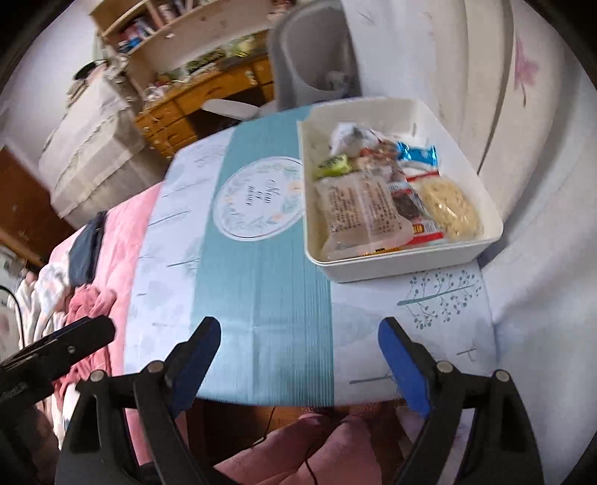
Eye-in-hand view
The camera is separated from the point at (375, 322) by 10.6 inches.
The camera is separated from the point at (387, 257) by 8.3 inches.
The camera is separated from the point at (221, 143) by 21.4 inches.
The camera is separated from the point at (211, 435) by 32.0 inches.
The camera is separated from the point at (405, 286) by 10.9 inches.
The camera is separated from the point at (350, 286) by 11.7 inches.
